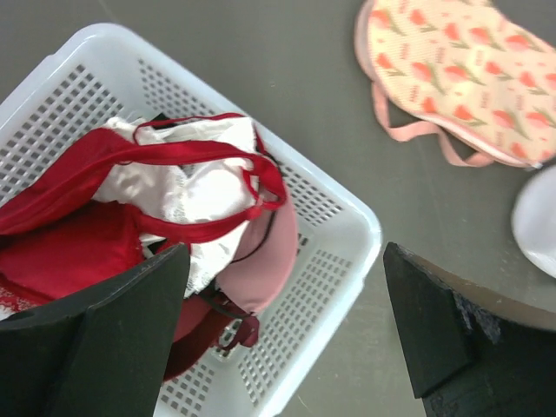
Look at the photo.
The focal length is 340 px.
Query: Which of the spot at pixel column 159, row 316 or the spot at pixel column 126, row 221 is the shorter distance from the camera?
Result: spot at pixel column 159, row 316
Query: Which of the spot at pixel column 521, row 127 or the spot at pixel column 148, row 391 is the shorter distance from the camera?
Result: spot at pixel column 148, row 391
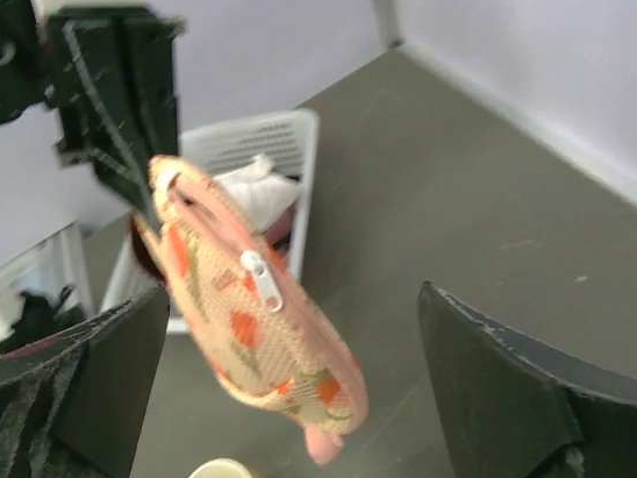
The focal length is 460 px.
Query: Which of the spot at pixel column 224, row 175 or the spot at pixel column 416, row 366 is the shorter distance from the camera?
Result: spot at pixel column 416, row 366
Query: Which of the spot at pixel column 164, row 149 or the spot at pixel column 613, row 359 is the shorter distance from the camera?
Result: spot at pixel column 164, row 149
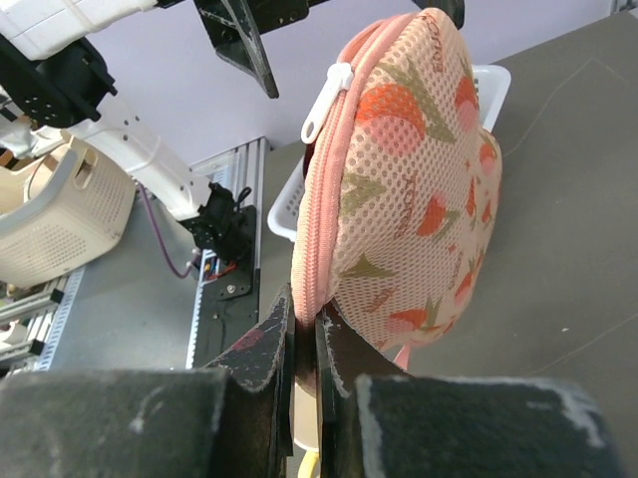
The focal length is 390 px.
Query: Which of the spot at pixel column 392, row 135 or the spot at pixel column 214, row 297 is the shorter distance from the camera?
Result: spot at pixel column 392, row 135
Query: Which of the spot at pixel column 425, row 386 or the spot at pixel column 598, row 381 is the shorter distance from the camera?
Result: spot at pixel column 425, row 386
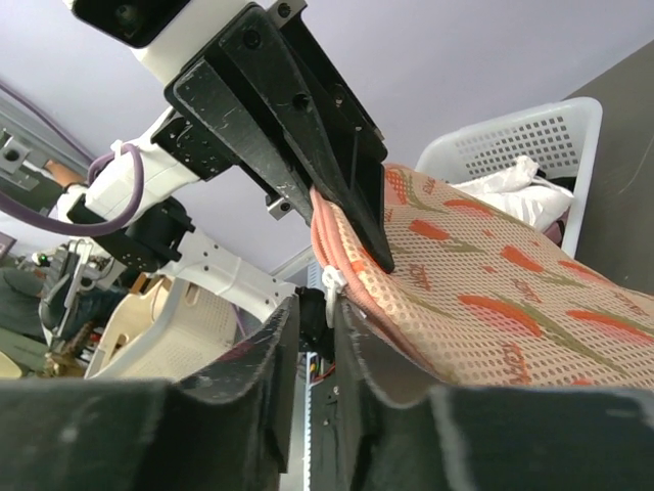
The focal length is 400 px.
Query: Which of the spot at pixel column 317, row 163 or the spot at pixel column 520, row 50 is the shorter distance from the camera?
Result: spot at pixel column 317, row 163
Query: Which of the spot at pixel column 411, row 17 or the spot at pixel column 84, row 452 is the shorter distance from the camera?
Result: spot at pixel column 84, row 452
